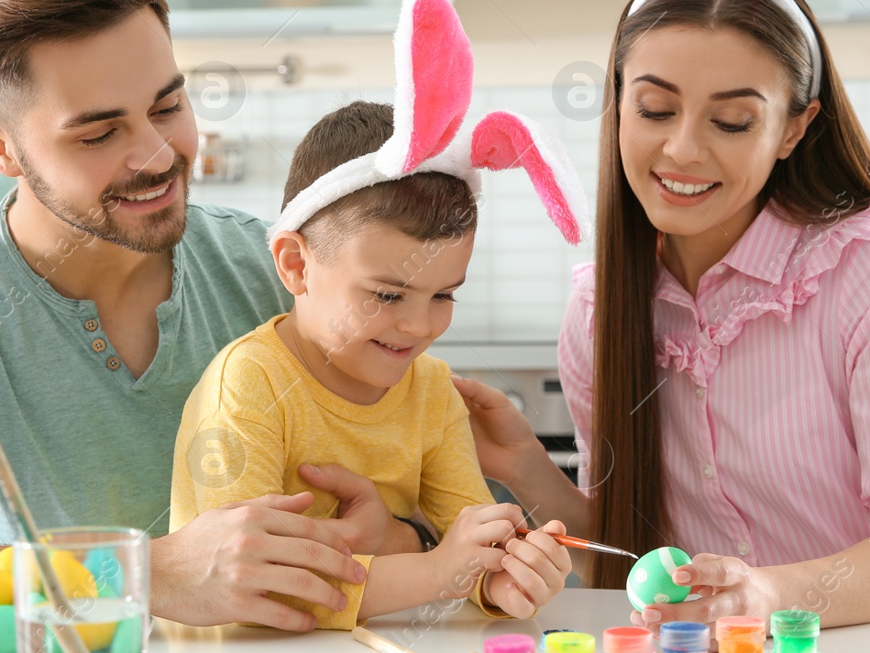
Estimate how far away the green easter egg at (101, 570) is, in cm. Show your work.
Edge pixels: (95, 548), (118, 597)
Physical size ~ 3.1 cm
Size in the image = sqrt((118 - 95)**2 + (597 - 548)**2) = 54 px
Focal length ~ 1270 px
Depth = focal length * physical size / size in the image = 1270 * 3.1 / 54 = 72.9 cm
